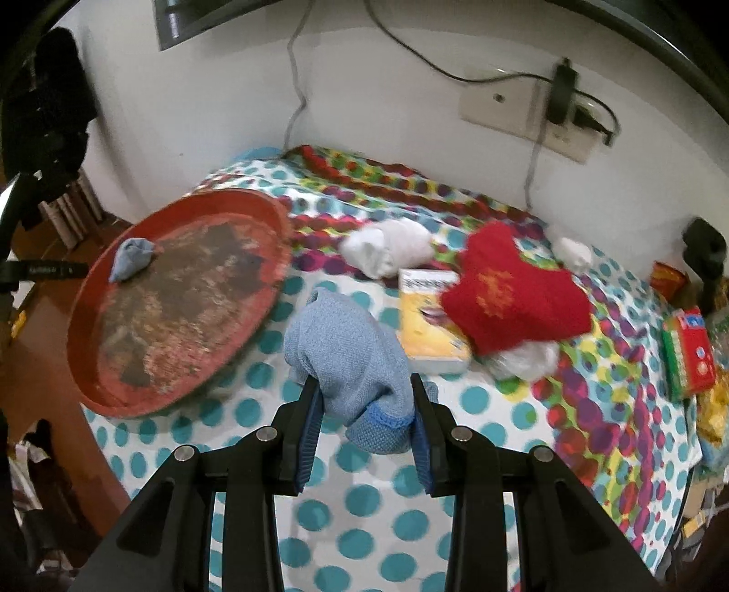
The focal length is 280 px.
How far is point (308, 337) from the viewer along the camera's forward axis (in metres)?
0.107

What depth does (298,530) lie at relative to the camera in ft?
0.477

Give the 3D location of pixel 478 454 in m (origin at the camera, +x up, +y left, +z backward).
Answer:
(-0.039, -0.031, -0.064)

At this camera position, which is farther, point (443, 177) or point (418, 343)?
point (443, 177)

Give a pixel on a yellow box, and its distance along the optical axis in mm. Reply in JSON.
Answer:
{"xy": [431, 319], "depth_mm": 212}

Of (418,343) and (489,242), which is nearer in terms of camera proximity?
(418,343)

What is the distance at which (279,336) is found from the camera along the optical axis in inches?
9.48

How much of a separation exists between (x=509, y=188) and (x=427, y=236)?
0.610 feet

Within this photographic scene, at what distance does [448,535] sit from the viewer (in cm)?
14.0

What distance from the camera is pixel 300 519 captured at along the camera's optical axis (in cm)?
15.1

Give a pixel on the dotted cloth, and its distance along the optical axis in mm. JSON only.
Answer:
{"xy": [365, 510], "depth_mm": 156}

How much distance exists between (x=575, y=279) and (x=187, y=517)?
383mm

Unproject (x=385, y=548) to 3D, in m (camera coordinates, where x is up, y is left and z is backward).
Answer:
(-0.162, -0.014, -0.138)

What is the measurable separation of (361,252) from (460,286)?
10.0 cm

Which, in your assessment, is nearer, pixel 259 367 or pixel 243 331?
pixel 243 331

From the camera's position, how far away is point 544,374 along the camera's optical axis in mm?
190

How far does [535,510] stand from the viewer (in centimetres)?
4.5

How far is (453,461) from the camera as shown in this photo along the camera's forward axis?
2.70 inches

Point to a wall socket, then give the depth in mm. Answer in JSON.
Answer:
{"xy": [529, 119], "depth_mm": 236}

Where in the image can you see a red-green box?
(688,355)

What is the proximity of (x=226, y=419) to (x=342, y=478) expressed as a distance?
4.08 inches
